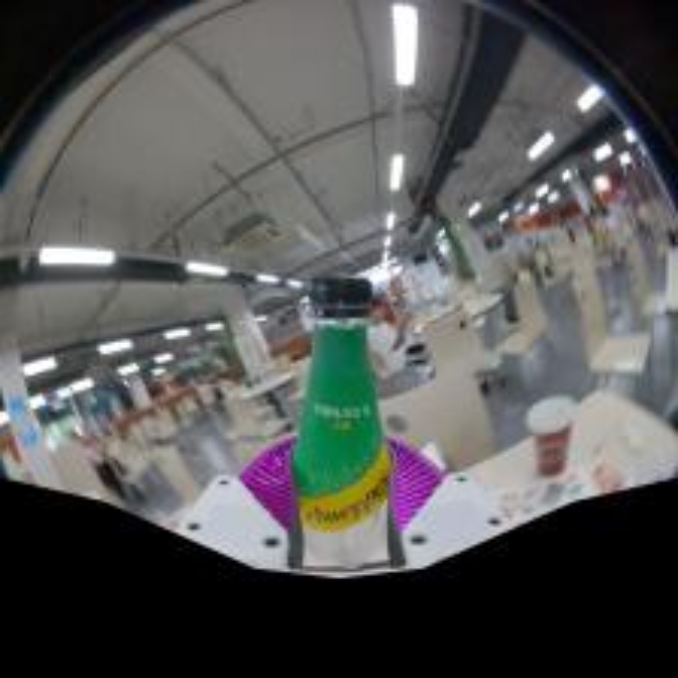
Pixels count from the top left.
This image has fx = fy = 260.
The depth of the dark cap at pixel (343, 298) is 9.1 cm.
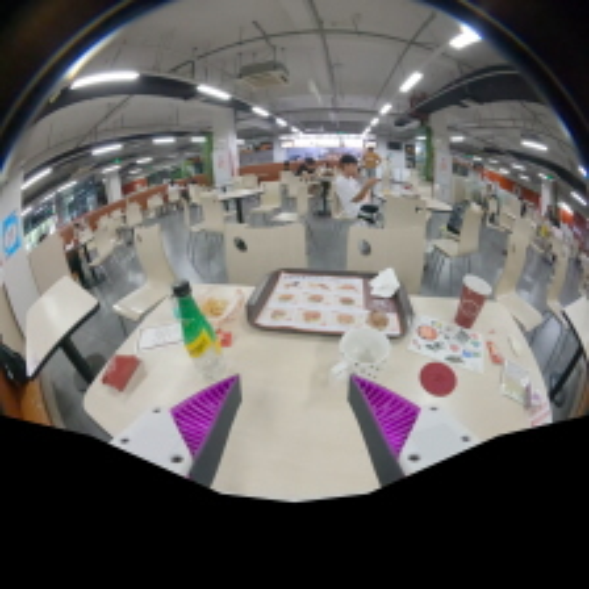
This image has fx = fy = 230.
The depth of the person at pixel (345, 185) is 238.1 cm.
